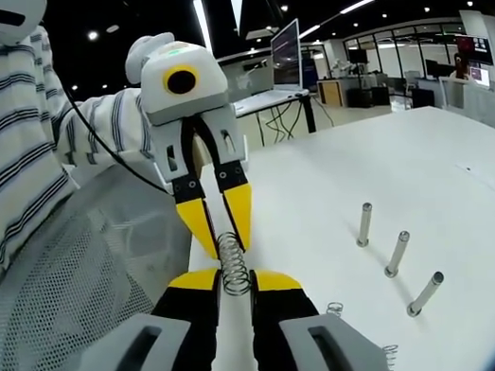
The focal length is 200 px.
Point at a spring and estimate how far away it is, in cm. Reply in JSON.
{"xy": [233, 262], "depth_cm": 12.3}
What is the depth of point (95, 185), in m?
0.260
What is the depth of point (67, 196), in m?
0.200
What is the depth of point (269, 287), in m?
0.084
